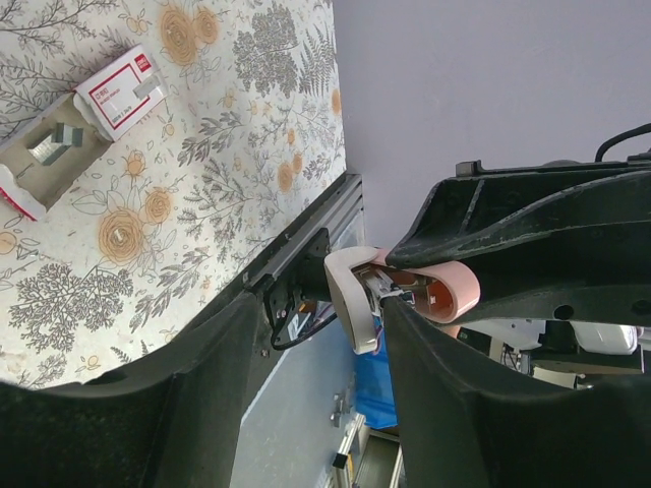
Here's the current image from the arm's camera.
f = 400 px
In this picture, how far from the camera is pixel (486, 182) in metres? Somewhere near 0.204 m.
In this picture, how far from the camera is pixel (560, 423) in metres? Somewhere near 0.043 m.
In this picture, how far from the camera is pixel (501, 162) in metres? Somewhere near 0.704 m.
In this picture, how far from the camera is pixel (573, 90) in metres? Somewhere near 0.614 m.
